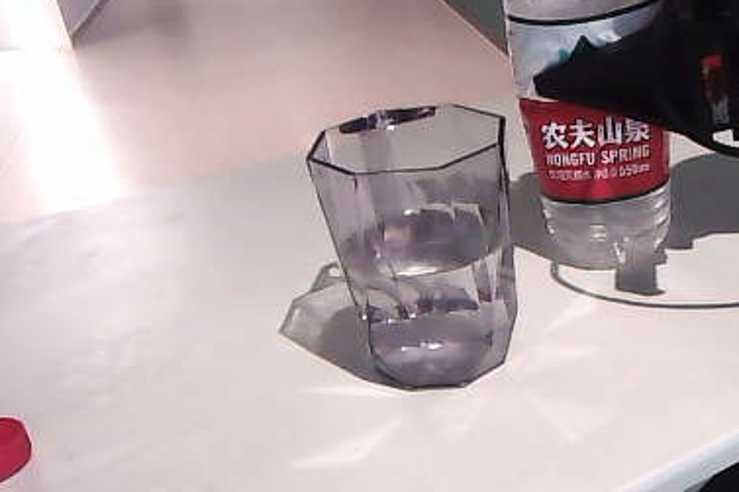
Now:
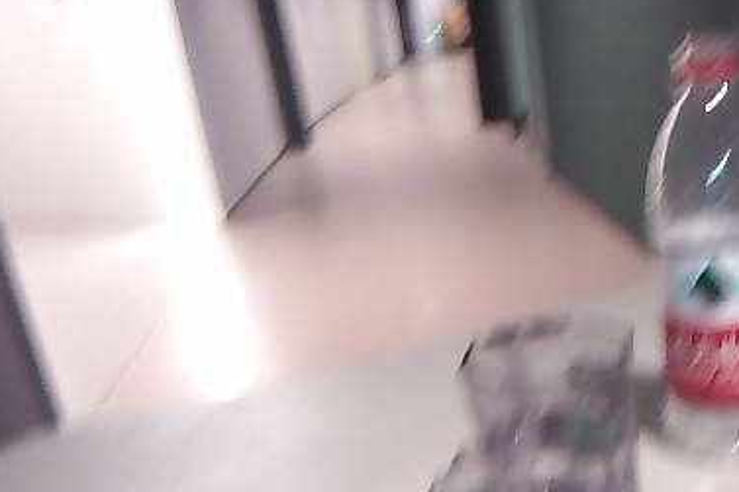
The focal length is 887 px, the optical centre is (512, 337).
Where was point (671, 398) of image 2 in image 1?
[544, 201]
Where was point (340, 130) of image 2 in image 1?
out of view
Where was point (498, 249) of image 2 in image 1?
[380, 71]
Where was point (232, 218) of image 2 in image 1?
[80, 37]
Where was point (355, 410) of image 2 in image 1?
[207, 228]
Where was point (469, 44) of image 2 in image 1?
out of view
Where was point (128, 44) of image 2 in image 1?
out of view
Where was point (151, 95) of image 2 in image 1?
out of view
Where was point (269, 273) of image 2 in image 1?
[128, 97]
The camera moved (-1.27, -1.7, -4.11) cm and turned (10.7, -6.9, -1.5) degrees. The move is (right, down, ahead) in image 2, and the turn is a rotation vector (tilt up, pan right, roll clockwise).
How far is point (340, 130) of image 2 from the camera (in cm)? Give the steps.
Match in image 1: out of view, so can't triangulate
Depth by eye: about 662.4 cm
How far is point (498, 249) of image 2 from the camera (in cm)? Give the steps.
Match in image 1: (380, 71)
Lens distortion: small
Without the rotation = (380, 71) rotated by (-10.7, 6.9, 1.5) degrees = (495, 244)
Parallax in y = 244 - 249 = -5 px, too small to triangulate
Depth by eye: about 408.7 cm
